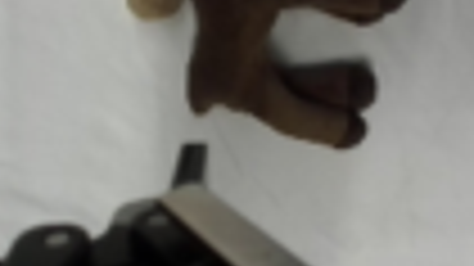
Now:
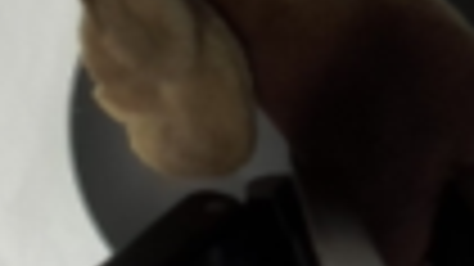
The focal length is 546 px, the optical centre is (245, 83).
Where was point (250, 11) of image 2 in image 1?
moved
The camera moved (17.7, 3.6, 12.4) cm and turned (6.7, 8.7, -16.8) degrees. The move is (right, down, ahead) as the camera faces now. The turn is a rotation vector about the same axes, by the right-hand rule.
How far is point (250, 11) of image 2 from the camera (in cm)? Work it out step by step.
Match in image 1: it moved, so can't triangulate
Depth by eye: about 11.7 cm
